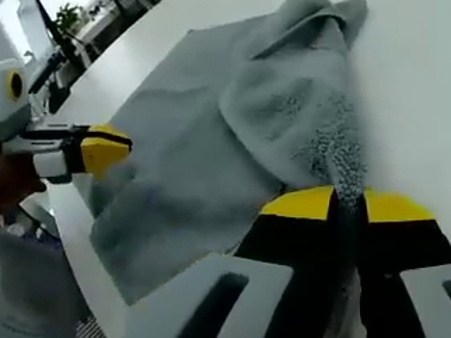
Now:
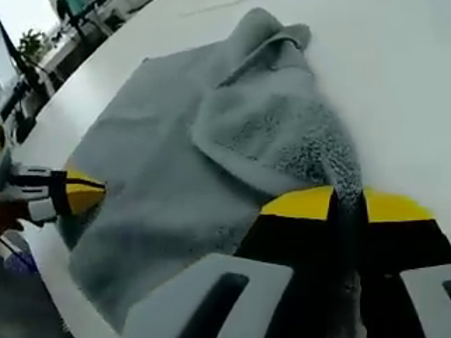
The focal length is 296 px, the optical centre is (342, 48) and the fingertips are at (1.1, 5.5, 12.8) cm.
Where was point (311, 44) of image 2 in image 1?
[367, 19]
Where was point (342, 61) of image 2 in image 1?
[389, 39]
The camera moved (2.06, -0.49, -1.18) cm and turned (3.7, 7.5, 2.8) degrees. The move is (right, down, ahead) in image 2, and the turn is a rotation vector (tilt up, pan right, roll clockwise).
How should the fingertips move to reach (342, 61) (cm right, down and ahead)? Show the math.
In image 1: (389, 39)
Lens distortion: small
Without the rotation = (389, 39) rotated by (-3.7, -7.5, -2.8) degrees = (350, 57)
Shift in x = 350 - 342 = 8 px, too small to triangulate
Depth by eye ≈ 28.8 cm
Right of the camera = (x - centre x) · depth / focal length = (342 - 342) · 28.8 / 296 = 0.0 cm
Down from the camera = (y - centre y) · depth / focal length = (61 - 48) · 28.8 / 296 = 1.3 cm
Offset = (right, down, depth) - fingertips = (0.0, 1.3, 28.8) - (1.1, 5.5, 12.8) = (-1.1, -4.2, 16.0) cm
Would closing now pinch that exact spot? no
